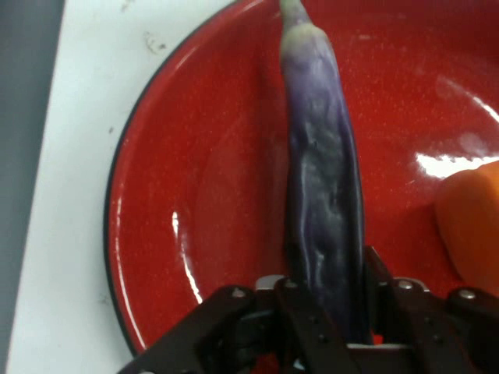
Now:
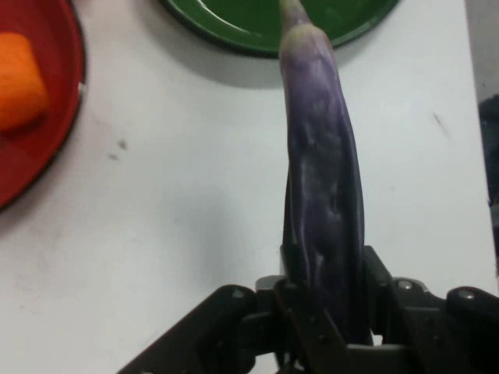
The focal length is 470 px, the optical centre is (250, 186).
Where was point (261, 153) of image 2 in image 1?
out of view
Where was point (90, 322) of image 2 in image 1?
out of view
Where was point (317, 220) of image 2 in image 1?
moved
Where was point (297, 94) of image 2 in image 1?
moved
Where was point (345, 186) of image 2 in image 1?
moved
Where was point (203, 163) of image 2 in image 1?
out of view
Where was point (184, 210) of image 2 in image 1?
out of view
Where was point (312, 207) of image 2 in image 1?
moved
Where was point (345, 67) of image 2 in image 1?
out of view
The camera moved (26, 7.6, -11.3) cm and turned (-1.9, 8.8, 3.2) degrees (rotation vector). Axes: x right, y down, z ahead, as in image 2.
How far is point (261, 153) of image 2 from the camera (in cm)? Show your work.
Match in image 1: out of view, so can't triangulate
Depth ≈ 35.2 cm
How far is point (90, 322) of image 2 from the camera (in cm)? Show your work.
Match in image 1: out of view, so can't triangulate
Depth ≈ 32.3 cm
